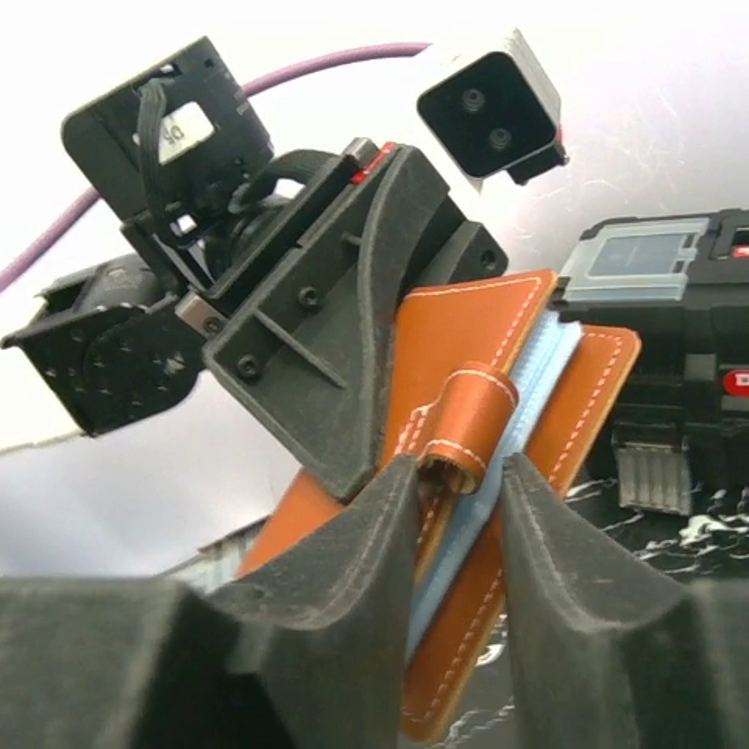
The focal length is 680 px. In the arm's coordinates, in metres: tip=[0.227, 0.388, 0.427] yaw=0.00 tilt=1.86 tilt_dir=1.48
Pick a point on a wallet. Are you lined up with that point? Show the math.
Wallet: at (462, 320)
Going straight down, the gripper lands: below the image
Gap right in the image ≈ 0.005 m
Gap up in the image ≈ 0.044 m
Image right, in the arm's axes = (cos(yaw), sin(yaw)) = (cos(0.00), sin(0.00)) = (1.000, 0.000)
Image up, in the arm's axes = (-sin(yaw), cos(yaw)) = (0.000, 1.000)
Move = gap right × image right + gap up × image up = 0.005 × (1.000, 0.000) + 0.044 × (0.000, 1.000) = (0.005, 0.044) m
New position = tip + move = (0.227, 0.388) + (0.005, 0.044) = (0.232, 0.432) m
Length of the move = √(0.005² + 0.044²) = 0.044 m
Lined up (within 0.02 m)? 0.044 ≥ 0.02, so no
